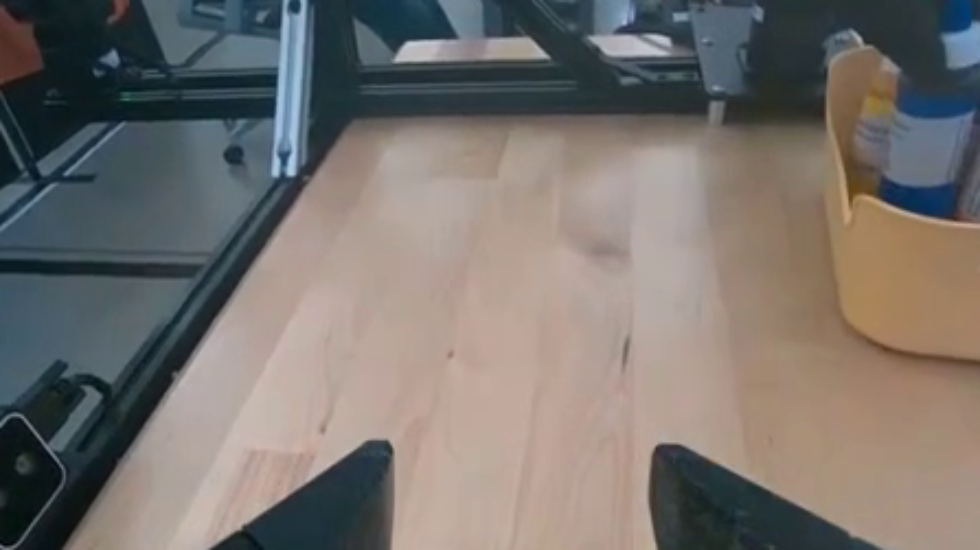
Where's the round blue-capped food coloring bottle relative to you, gripper frame, all three ways? (Unit: cm) Reply in plain English.

21.8 cm to the right, 5.5 cm up and 26.8 cm forward to reach the round blue-capped food coloring bottle.

